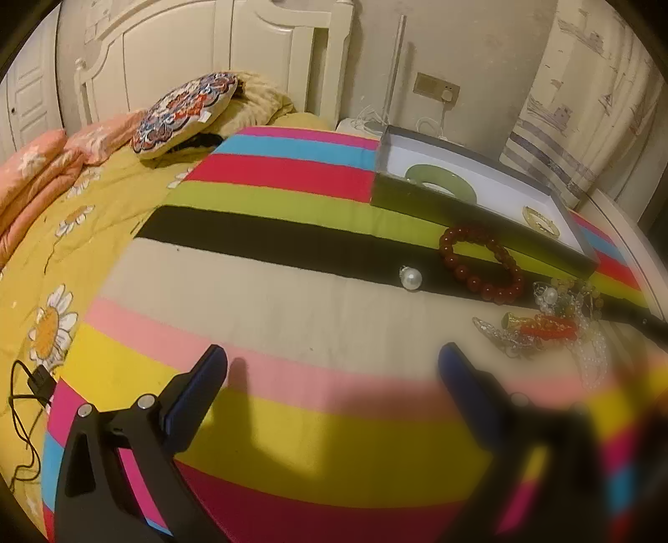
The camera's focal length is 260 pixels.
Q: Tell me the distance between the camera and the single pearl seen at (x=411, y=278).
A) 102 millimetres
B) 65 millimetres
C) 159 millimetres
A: C
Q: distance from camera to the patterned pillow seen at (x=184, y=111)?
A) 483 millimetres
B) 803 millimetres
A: A
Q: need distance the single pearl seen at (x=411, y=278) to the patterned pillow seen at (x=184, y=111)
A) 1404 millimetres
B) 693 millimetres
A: B
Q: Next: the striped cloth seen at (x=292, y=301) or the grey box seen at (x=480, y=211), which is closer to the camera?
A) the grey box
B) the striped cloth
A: B
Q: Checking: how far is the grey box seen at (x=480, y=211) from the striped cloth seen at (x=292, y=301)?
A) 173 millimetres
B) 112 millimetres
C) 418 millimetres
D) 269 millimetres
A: A
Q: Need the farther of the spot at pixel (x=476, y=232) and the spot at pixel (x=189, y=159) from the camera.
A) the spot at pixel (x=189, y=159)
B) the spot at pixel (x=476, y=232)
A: A
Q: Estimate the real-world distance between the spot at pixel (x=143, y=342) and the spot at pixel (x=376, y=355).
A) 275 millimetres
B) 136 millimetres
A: B
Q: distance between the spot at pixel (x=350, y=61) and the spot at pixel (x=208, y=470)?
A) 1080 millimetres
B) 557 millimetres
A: A
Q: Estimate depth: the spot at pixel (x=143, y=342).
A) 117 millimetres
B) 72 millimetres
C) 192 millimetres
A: A
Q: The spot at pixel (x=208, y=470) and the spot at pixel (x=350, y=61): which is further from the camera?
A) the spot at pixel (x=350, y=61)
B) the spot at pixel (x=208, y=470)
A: A
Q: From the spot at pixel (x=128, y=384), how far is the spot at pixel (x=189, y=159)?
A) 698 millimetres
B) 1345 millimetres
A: A
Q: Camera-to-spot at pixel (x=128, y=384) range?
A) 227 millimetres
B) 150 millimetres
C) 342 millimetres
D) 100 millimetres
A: D
